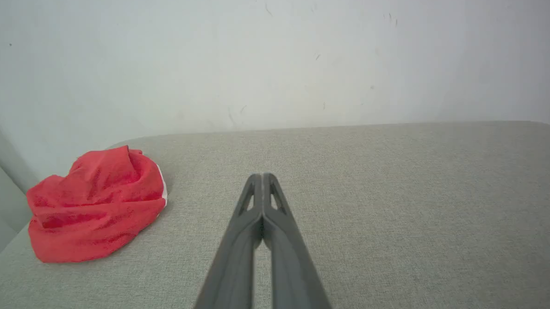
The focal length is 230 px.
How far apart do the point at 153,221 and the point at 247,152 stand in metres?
0.19

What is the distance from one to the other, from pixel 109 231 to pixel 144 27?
0.49 metres

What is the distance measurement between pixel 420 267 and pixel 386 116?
526 millimetres

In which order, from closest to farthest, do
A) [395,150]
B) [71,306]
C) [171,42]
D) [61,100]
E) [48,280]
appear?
[71,306] → [48,280] → [395,150] → [171,42] → [61,100]

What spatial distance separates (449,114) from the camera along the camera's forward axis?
2.188ft

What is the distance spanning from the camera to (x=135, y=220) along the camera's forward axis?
26.5cm

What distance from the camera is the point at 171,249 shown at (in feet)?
0.83

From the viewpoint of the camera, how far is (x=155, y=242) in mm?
263

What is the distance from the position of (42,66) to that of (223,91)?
473 mm

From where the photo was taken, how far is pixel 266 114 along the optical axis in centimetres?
65.5

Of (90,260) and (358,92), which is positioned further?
(358,92)

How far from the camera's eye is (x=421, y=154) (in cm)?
37.9

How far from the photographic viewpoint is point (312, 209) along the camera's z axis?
287 mm

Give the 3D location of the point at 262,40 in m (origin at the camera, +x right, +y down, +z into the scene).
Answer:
(-0.031, -0.271, 0.547)

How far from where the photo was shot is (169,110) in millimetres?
639

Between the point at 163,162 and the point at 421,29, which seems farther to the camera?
the point at 421,29

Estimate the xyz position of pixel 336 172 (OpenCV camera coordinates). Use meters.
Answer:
(0.093, 0.027, 0.346)

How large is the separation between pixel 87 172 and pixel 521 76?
3.323ft

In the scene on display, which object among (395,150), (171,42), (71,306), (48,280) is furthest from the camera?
(171,42)

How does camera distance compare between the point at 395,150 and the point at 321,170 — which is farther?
the point at 395,150

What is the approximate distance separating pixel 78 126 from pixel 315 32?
0.72m

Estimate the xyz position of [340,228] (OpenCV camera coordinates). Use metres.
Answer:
(0.077, 0.087, 0.263)

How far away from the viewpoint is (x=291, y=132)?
0.49 meters
